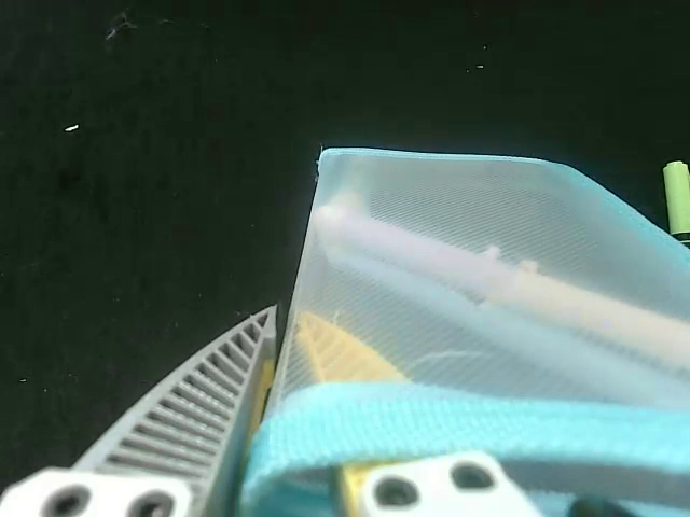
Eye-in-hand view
Can you tell how far the spot at (203, 142) is from the camera? Round it.

25 centimeters.

distance from camera to the spot at (281, 152)? Round it.

25 centimeters.

What's the camera depth reading for the spot at (321, 31)? Round it.

26 centimeters.

Report the depth value at the spot at (246, 187). Round it.

24 centimeters.

depth from camera for the spot at (266, 197)
Round it.

24 centimeters.

